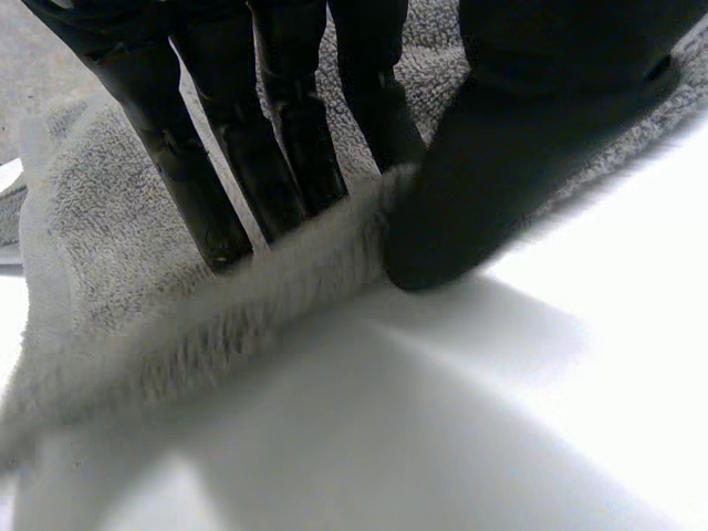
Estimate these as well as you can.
Query: What's the camera's distance to the spot at pixel (30,74)?
1: 764mm
2: 497mm
Result: 2: 497mm
Query: How far is the spot at pixel (74,68) from where the picture was taken?
1: 783mm
2: 1178mm
3: 521mm
4: 347mm
Result: 3: 521mm
Query: Guess how far the spot at pixel (28,72) is from the lens.
1: 496mm
2: 1969mm
3: 249mm
4: 988mm
Result: 1: 496mm
Query: Compute the norm of the vector from the spot at pixel (74,68) to the spot at pixel (28,72).
1: 136mm
2: 80mm
3: 48mm
Result: 3: 48mm
